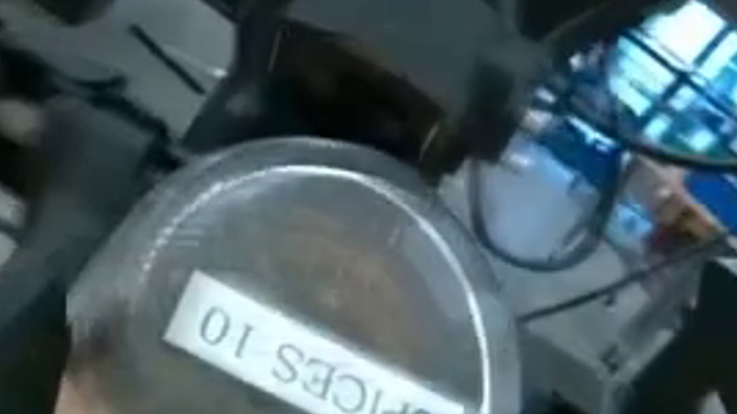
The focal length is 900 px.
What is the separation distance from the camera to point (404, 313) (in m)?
0.115

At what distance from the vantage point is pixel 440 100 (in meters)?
0.204

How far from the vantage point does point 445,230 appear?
12.1cm

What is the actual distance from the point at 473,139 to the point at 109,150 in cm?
9.6

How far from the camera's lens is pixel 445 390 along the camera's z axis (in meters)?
0.114

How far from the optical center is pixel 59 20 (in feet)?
3.098

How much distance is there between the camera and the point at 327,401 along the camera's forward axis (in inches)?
4.30

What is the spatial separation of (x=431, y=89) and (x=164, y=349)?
114mm

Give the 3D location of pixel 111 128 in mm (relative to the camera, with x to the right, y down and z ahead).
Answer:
(-70, -21, 237)

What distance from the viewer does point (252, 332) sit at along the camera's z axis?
0.355ft

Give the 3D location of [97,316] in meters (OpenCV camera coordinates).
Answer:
(-0.033, 0.013, 0.106)

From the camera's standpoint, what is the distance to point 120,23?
1.060 m

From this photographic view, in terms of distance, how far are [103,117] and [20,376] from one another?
0.517 feet

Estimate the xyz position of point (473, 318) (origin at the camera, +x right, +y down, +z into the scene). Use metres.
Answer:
(0.013, 0.014, 0.118)

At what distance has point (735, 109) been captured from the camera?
5079 mm
